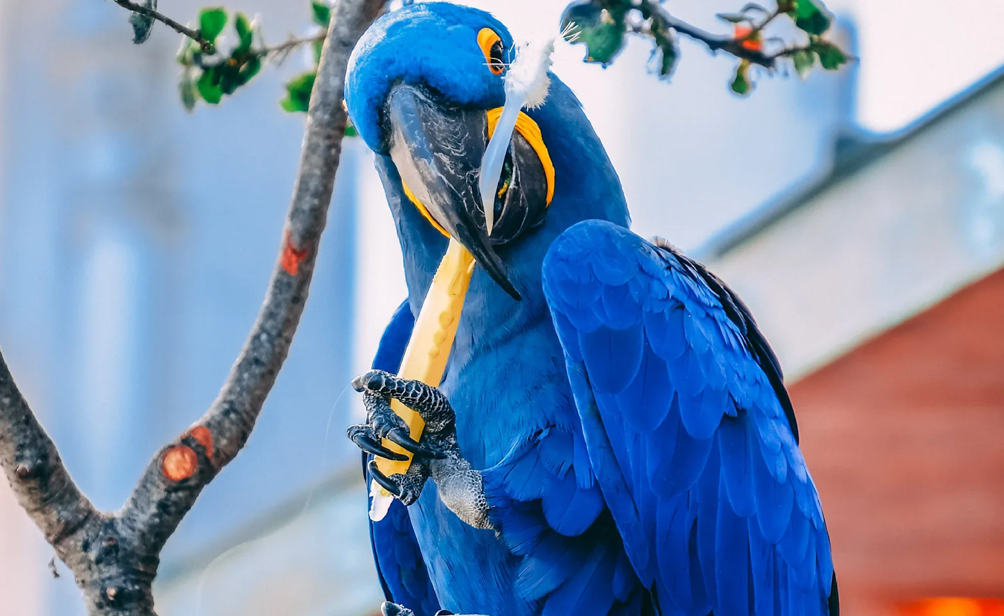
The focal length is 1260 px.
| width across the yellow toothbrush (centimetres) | 1.6 |
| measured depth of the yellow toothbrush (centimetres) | 47.9 |
